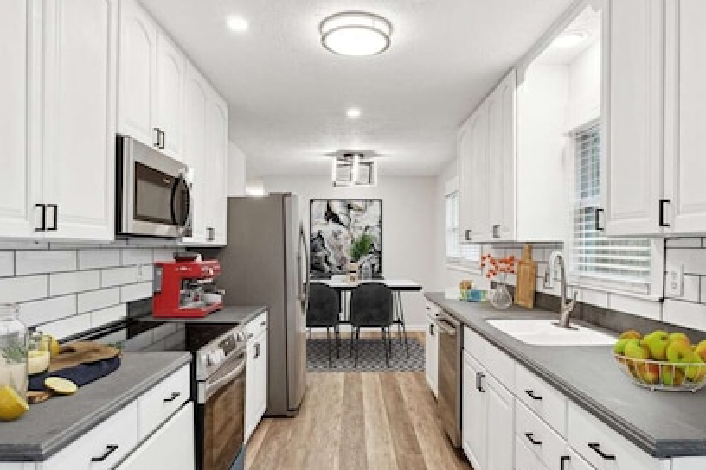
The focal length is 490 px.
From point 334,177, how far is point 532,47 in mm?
3164

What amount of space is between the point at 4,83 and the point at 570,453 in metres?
1.97

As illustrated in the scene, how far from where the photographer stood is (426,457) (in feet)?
9.87

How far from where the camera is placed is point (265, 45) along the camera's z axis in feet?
8.94

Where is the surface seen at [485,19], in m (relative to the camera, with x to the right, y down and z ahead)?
(0.64, -1.04, 2.43)

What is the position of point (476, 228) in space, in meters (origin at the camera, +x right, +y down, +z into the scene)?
(0.95, -0.04, 3.79)

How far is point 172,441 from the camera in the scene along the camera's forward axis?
1.70 metres

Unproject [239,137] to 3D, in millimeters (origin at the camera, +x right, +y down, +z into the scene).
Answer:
(-1143, -972, 4916)

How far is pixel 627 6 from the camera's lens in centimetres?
180

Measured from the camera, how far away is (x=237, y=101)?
373 cm

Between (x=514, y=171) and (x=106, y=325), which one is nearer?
(x=106, y=325)

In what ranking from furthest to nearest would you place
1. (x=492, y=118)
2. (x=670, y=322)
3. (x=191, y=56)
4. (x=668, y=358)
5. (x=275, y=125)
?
(x=275, y=125) → (x=492, y=118) → (x=191, y=56) → (x=670, y=322) → (x=668, y=358)

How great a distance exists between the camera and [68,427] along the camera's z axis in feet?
3.61

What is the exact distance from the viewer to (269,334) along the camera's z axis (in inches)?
144

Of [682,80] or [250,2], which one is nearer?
[682,80]

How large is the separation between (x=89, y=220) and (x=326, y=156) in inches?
166

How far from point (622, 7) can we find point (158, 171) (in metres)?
2.03

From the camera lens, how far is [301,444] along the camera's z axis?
3183mm

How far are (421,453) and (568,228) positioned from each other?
167 centimetres

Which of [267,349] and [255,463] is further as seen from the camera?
[267,349]

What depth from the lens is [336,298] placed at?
5.72 m

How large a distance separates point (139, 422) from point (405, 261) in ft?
20.5

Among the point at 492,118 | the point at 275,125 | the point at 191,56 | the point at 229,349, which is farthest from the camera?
the point at 275,125
